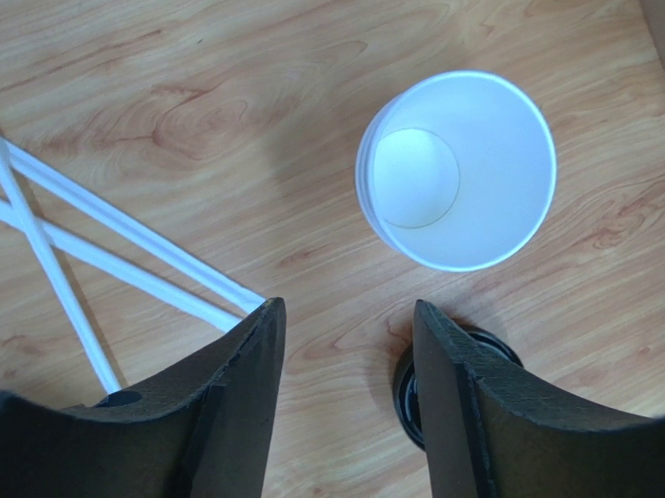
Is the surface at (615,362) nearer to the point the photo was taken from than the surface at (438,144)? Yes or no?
no
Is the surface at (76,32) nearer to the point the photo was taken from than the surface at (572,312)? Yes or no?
yes
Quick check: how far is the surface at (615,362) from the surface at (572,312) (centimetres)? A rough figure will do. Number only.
6
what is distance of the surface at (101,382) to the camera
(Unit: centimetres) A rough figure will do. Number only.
32
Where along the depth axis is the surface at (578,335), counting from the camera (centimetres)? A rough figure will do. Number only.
35
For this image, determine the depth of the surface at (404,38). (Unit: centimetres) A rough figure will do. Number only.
31
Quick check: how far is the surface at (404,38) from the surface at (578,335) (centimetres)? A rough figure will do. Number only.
25
